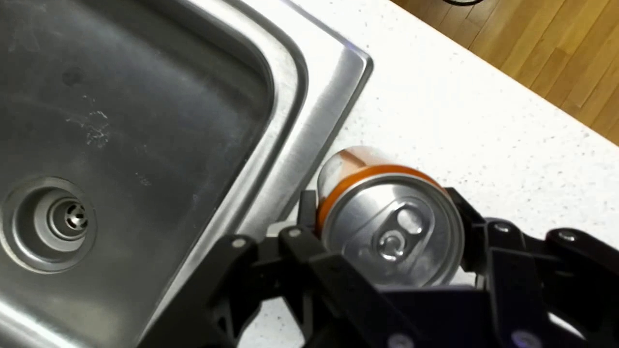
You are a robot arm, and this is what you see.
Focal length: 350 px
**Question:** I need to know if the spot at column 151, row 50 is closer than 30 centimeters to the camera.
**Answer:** no

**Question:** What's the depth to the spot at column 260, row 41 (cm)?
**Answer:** 27.4

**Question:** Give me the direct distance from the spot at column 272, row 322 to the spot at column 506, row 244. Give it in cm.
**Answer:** 28.4

